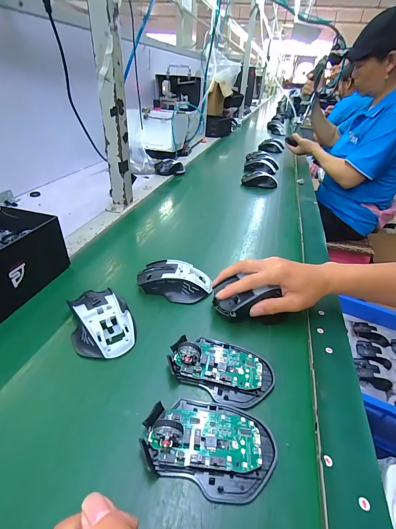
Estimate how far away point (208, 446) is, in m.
0.223
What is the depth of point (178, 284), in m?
0.400
